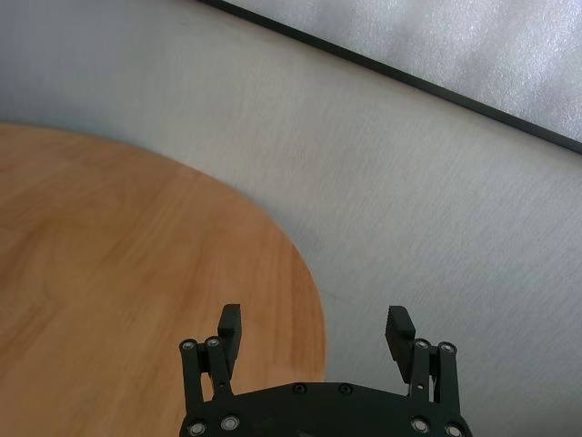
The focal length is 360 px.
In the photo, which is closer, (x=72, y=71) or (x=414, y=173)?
(x=414, y=173)

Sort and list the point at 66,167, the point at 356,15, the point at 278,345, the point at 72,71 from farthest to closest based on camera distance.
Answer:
the point at 72,71 > the point at 66,167 > the point at 356,15 > the point at 278,345

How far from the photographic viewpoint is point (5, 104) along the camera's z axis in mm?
644

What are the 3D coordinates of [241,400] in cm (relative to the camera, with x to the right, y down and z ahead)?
(-1.5, 5.5, 10.9)

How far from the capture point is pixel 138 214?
1.431ft

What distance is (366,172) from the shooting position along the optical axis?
20.75 inches

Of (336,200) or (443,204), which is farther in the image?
(336,200)

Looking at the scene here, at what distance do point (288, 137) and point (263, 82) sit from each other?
8.6 centimetres

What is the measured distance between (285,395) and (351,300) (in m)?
0.53

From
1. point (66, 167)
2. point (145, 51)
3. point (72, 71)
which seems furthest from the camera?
point (72, 71)

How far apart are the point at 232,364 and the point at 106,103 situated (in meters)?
0.59

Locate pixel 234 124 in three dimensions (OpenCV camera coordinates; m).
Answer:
(-0.087, -0.148, 0.551)

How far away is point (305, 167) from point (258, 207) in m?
0.10

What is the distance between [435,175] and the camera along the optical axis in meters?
0.50

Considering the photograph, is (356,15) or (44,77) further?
(44,77)

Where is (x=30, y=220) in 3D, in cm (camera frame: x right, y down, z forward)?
(-26.7, 0.0, 36.4)

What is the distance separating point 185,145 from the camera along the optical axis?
586 millimetres

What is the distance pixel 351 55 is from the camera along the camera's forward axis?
0.44m

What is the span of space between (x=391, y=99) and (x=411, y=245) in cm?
21.9

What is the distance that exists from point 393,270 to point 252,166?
0.28 m

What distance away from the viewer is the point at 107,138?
0.62 meters

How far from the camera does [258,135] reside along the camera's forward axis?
54.7 centimetres

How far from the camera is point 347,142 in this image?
51.7 cm
